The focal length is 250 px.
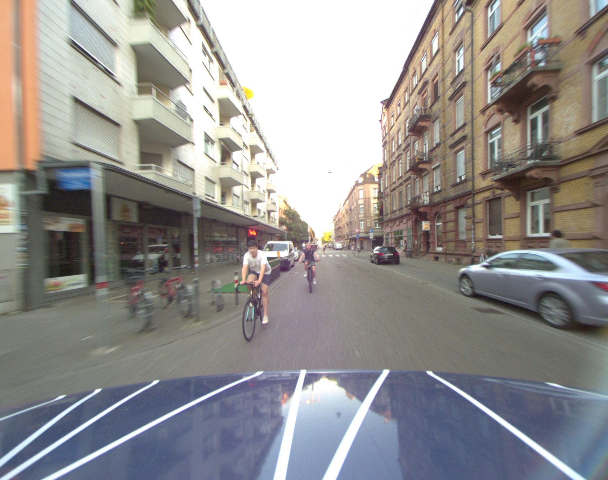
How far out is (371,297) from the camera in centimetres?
792

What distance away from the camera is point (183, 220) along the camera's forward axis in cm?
1331

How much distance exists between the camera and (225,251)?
18.9m

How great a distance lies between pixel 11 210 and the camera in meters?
6.01

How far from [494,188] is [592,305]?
36.2 feet

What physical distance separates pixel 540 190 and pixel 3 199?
17610mm

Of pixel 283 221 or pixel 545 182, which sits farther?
pixel 283 221

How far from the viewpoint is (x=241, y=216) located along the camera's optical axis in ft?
54.8

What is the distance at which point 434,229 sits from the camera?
1942cm

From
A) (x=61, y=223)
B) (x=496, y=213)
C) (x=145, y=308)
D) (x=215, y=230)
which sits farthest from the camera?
(x=215, y=230)

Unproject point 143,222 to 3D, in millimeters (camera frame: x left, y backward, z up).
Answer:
(6648, -10183, 722)

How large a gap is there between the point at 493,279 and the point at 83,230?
461 inches

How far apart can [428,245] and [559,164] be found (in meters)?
12.3

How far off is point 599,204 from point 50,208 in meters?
16.5

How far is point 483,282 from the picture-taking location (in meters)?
6.37

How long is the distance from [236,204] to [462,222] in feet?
55.4

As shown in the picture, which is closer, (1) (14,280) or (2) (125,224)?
(1) (14,280)

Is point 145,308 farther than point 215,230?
No

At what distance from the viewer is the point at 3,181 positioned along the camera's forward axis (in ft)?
19.9

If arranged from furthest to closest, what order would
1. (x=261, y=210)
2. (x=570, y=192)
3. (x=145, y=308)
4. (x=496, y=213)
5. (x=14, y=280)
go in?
(x=261, y=210)
(x=496, y=213)
(x=570, y=192)
(x=14, y=280)
(x=145, y=308)

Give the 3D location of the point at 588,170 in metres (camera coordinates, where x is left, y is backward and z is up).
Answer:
(-9.59, -8.36, 2.32)

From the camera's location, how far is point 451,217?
670 inches

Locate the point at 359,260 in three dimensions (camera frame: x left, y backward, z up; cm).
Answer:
(-631, -2763, -234)
